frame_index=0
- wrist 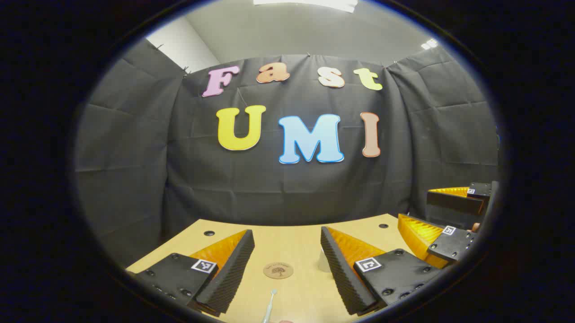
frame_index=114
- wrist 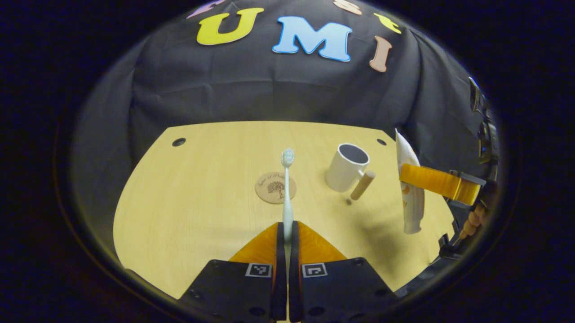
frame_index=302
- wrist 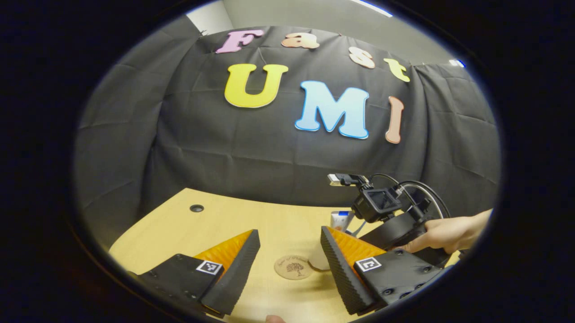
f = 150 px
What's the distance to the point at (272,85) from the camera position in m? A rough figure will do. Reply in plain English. I'd estimate 0.69m.
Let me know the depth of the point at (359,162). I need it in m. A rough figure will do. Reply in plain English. It's 0.76m away.
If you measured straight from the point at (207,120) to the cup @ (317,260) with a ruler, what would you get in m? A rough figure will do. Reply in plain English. roughly 0.87m
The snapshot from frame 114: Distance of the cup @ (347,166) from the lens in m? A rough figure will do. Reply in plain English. About 0.29m from the camera.
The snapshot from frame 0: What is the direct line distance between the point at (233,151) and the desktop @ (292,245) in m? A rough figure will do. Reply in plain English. About 0.73m.
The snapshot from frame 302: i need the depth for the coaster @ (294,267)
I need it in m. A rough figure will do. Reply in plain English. It's roughly 0.29m from the lens.
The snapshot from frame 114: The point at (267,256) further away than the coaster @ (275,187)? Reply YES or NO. NO
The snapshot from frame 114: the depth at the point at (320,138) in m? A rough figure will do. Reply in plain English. Around 0.54m.
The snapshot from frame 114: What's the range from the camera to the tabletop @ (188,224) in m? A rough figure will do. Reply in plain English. The tabletop @ (188,224) sits about 0.22m away.
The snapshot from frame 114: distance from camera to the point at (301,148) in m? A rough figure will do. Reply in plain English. Approximately 0.47m.
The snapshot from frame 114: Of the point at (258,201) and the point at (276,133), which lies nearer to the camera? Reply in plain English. The point at (258,201), I think.
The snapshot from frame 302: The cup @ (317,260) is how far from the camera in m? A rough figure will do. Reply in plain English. 0.29m or so.
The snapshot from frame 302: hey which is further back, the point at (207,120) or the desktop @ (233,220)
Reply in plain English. The point at (207,120) is more distant.
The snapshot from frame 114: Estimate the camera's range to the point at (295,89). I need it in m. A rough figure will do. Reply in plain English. 0.63m, roughly.
